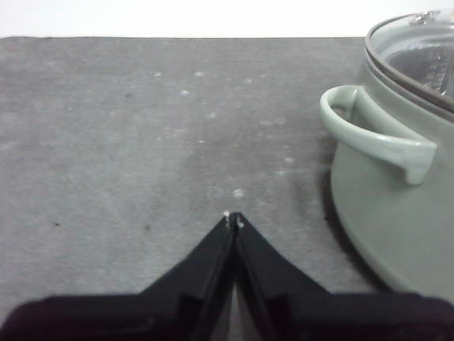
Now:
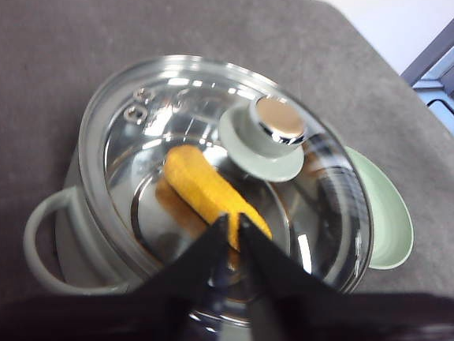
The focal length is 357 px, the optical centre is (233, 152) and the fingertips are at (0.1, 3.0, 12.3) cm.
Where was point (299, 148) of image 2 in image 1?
out of view
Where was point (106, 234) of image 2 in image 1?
[409, 86]
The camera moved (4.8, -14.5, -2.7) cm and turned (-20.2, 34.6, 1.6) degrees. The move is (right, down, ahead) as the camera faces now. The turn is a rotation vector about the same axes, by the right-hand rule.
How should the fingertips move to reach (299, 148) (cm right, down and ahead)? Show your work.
In image 1: out of view, so can't triangulate
Depth by eye: about 27.0 cm
Right of the camera = (x - centre x) * depth / focal length = (299 - 233) * 27.0 / 357 = 5.0 cm
Down from the camera = (y - centre y) * depth / focal length = (148 - 152) * 27.0 / 357 = -0.3 cm
Offset = (right, down, depth) - fingertips = (5.0, -0.3, 27.0) - (0.1, 3.0, 12.3) = (4.9, -3.3, 14.7) cm
Between the fingers? no
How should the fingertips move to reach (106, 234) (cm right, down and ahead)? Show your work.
In image 1: (409, 86)
Lens distortion: small
Without the rotation = (409, 86) rotated by (20.2, -34.6, -1.6) degrees = (182, -50)
Disparity in y = -50 - 234 = -284 px
Pixels from centre = -50 - 152 = -202 px
Depth = (focal length * move down - pixels from centre * move ahead) / disparity = (357 * (-14.5) - (-202) * (-2.7)) / (-284) = (-5176.5 - 545.4) / (-284) = -5721.9 / (-284) = 20.1 cm
Right of the camera = (x - centre x) * depth / focal length = (106 - 233) * 20.1 / 357 = -7.2 cm
Down from the camera = (y - centre y) * depth / focal length = (234 - 152) * 20.1 / 357 = 4.6 cm
Offset = (right, down, depth) - fingertips = (-7.2, 4.6, 20.1) - (0.1, 3.0, 12.3) = (-7.3, 1.6, 7.8) cm
Between the fingers? no
